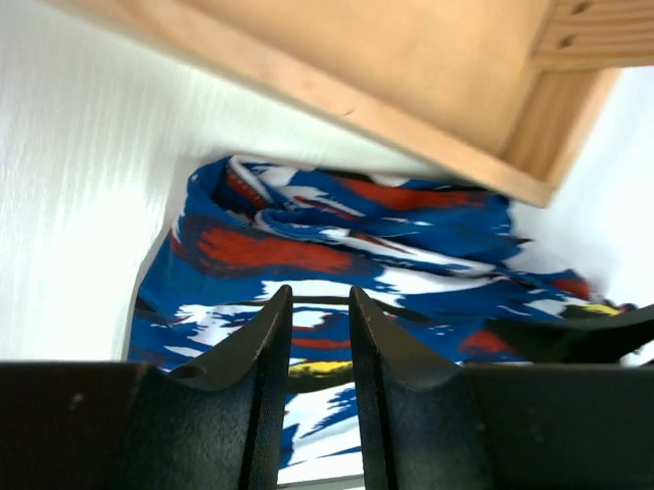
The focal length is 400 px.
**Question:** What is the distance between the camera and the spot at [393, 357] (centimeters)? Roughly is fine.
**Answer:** Looks like 8 centimeters.

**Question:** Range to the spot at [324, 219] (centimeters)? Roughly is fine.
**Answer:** Around 24 centimeters.

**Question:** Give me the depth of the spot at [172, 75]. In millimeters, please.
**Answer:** Estimated at 201 millimeters.

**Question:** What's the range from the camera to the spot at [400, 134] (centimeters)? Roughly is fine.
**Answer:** Estimated at 21 centimeters.

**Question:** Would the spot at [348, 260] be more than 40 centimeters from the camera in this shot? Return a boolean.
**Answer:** false

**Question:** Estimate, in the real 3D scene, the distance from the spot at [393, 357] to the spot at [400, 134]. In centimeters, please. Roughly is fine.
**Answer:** Best guess: 15 centimeters.

